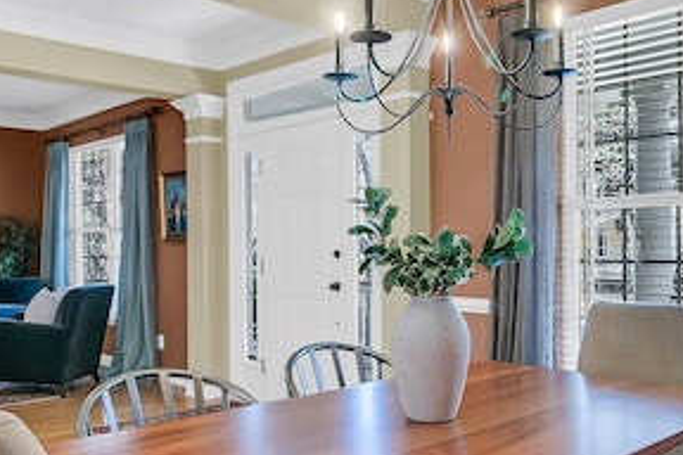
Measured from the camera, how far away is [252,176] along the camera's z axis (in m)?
5.41

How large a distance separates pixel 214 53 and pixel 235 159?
0.81m

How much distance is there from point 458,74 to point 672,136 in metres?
1.21

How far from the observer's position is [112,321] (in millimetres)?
7100

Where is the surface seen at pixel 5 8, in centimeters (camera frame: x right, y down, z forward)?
(-203, -133, 471)

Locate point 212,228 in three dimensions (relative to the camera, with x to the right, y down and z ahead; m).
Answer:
(-0.96, 0.02, 5.66)

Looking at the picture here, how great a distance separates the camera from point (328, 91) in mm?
4775

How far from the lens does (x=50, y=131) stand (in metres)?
8.27

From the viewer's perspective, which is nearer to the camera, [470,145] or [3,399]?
[470,145]

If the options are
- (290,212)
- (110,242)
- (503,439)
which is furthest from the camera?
(110,242)

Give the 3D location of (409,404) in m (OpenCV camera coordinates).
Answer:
(0.17, 0.42, 1.73)

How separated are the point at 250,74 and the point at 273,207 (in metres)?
0.98

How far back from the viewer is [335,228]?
4705 mm

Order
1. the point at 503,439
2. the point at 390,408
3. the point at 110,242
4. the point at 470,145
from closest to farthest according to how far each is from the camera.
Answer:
the point at 503,439 → the point at 390,408 → the point at 470,145 → the point at 110,242

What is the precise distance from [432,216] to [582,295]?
99 cm

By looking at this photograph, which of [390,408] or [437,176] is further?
[437,176]

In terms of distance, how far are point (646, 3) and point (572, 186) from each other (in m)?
0.84

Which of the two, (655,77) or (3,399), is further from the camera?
(3,399)

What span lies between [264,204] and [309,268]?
0.66 metres

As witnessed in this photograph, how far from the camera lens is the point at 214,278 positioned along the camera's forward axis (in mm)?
5646

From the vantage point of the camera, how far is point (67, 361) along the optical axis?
5.86 m

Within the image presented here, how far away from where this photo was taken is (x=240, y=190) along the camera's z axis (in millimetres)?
5468

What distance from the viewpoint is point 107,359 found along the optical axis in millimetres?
6992
